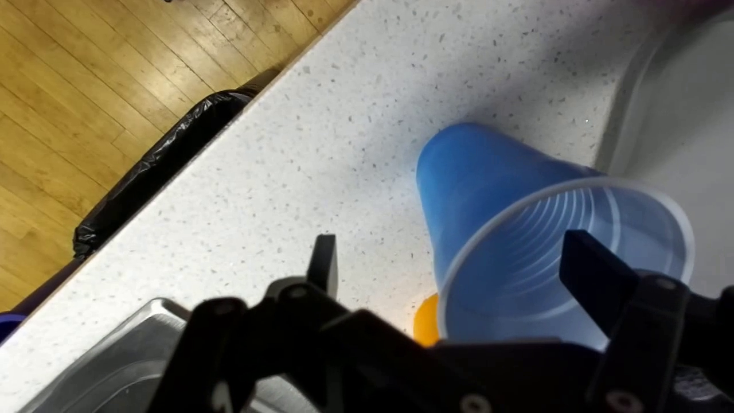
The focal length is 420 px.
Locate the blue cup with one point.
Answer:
(468,167)

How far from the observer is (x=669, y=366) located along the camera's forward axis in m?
0.08

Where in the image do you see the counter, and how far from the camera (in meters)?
[258,201], 0.248 meters

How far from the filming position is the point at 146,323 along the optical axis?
10.85 inches

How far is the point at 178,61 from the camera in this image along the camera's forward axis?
3.379 ft

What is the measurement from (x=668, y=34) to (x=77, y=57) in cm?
119.0

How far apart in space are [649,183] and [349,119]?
0.640ft

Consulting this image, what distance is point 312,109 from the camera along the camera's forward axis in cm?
22.7

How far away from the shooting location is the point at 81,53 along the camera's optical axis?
1.00m

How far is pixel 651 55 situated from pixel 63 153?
4.229 feet

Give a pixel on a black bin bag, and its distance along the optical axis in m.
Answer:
[166,154], 0.599 m

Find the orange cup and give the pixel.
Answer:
[425, 324]

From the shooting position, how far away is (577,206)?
199mm

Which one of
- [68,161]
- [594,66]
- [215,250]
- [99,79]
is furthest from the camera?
[68,161]

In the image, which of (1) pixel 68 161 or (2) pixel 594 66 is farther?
(1) pixel 68 161

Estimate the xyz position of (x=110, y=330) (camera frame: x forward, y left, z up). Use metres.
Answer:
(0.278, 0.173, -0.085)

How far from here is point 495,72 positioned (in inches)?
8.99

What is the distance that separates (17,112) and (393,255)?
3.940 ft

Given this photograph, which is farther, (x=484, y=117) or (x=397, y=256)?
(x=397, y=256)

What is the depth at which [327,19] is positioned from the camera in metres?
1.02

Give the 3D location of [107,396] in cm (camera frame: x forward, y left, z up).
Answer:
(30.9, 19.4, -14.3)
